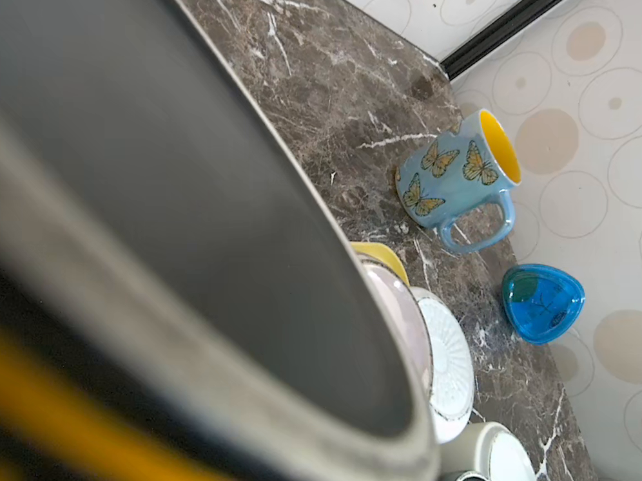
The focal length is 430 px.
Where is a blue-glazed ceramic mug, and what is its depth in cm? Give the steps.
Pixel: (461, 173)
Opposite edges: (416, 221), (516, 158)
Apparent size = sqrt((516 - 416)^2 + (221 - 158)^2) = 118 px
Physical size ≈ 13.0 cm
Distance = focal length * physical size / apparent size = 430 * 13.0 / 118 = 47.4 cm
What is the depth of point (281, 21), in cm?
45.3
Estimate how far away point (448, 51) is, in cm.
82.1
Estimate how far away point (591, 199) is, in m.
0.702
